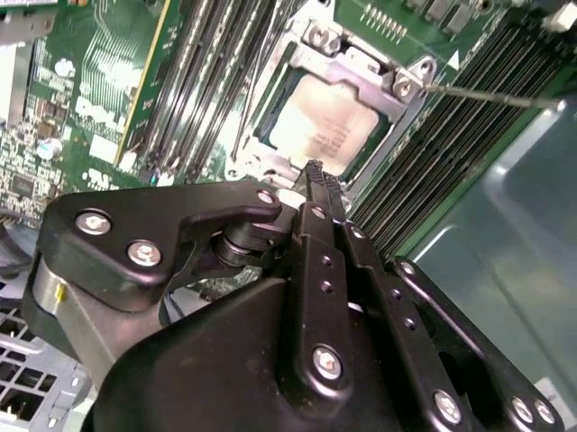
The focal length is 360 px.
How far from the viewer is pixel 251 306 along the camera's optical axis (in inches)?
3.01

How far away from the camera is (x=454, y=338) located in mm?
97

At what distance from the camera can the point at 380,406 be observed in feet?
0.22

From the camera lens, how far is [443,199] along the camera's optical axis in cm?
20.1

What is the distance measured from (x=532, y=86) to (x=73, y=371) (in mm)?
305

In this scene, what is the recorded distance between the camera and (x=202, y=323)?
0.07m

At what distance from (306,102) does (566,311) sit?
0.438 feet

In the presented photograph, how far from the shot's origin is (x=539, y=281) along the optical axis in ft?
0.47

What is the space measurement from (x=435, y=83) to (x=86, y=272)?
0.544 ft

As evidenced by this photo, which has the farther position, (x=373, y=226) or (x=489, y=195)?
(x=373, y=226)

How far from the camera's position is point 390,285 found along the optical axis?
0.316 ft

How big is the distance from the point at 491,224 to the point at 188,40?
0.553 ft

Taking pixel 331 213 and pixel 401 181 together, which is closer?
pixel 331 213

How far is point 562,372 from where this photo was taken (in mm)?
121

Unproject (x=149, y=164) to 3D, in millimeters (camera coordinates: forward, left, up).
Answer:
(180, 69, 25)

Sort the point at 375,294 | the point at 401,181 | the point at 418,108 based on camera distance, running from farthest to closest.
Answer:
the point at 401,181, the point at 418,108, the point at 375,294

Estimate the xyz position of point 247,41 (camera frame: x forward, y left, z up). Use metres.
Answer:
(0.159, 0.018, 0.077)
